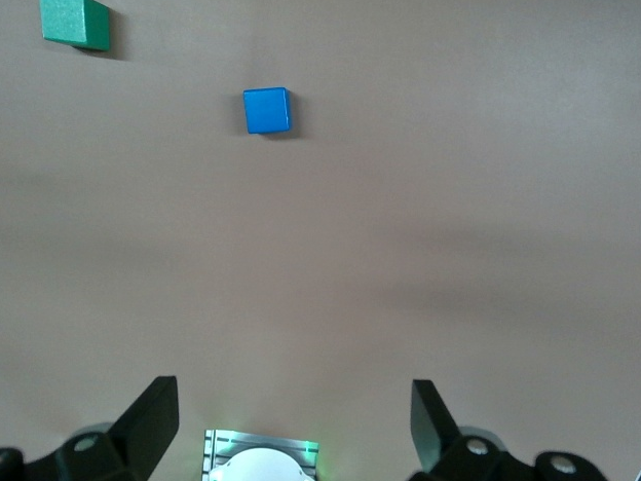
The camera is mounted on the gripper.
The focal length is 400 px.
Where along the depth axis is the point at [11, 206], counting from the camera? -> 558 mm.
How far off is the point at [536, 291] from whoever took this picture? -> 591 mm.
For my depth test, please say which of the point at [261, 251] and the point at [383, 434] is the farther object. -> The point at [383, 434].
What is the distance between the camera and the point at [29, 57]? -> 500 mm.
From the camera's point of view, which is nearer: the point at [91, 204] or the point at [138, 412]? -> The point at [138, 412].
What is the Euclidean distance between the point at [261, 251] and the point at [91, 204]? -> 244 mm.
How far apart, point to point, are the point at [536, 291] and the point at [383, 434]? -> 345 mm.
